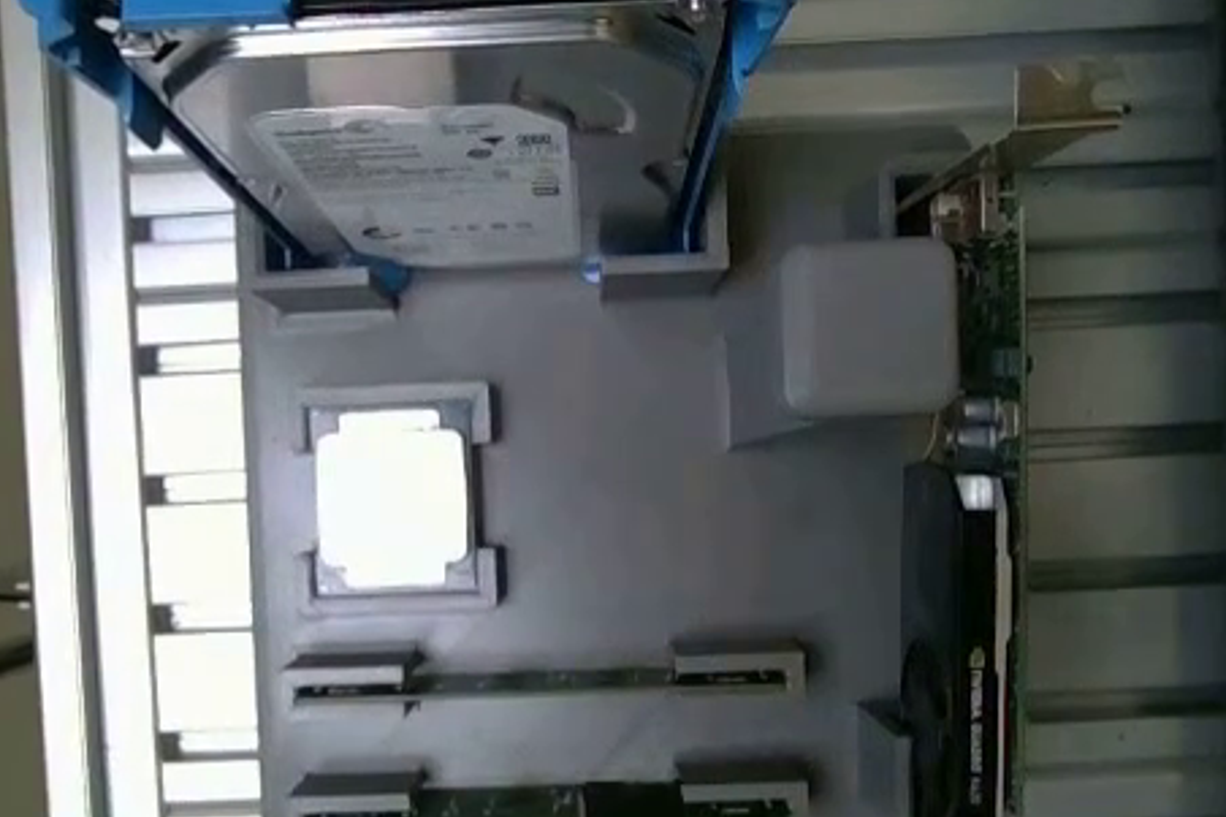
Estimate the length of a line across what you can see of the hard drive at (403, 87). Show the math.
Actual size ≈ 10.8 cm
Edge pixels: (124, 99), (744, 74)
Size in pixels = √((744 - 124)² + (99 - 74)²) = 621 px
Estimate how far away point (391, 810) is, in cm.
29.8
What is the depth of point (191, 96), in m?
0.18
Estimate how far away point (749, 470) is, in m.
0.31
